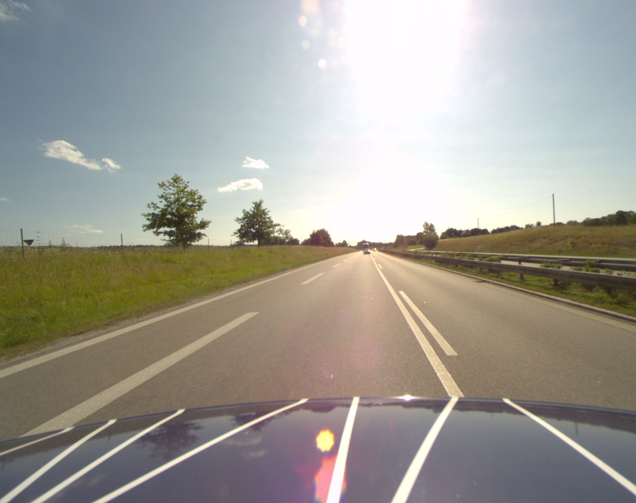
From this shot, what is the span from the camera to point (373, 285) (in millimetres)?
12693

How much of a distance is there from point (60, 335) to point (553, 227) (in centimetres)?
5556

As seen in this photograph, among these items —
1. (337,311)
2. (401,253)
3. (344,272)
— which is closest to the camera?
(337,311)

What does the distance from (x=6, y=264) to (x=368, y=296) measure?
1327 centimetres

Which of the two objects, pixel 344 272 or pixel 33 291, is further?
pixel 344 272

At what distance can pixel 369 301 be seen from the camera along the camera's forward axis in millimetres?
8949

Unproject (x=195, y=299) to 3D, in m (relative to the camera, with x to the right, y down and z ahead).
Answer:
(-4.33, 1.74, 11.32)

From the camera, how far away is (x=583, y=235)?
1297 inches

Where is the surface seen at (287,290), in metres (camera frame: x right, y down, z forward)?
(-1.13, 1.60, 12.15)

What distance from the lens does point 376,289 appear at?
1126cm

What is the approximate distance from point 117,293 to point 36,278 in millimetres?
2257

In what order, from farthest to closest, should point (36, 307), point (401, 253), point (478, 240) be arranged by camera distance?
1. point (478, 240)
2. point (401, 253)
3. point (36, 307)

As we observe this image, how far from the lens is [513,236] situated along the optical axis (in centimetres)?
4989

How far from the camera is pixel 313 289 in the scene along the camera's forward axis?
12.3m

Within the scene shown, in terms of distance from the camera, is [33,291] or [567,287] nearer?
[567,287]

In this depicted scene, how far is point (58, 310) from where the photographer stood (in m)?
9.81

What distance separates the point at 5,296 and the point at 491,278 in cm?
1665

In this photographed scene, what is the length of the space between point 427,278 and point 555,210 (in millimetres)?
47310

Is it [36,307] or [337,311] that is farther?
[36,307]

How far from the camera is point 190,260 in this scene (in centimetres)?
2146

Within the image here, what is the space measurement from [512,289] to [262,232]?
41.6 m

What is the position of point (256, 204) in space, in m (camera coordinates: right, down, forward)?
(-9.44, -7.69, 49.19)

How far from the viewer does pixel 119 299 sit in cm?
1195
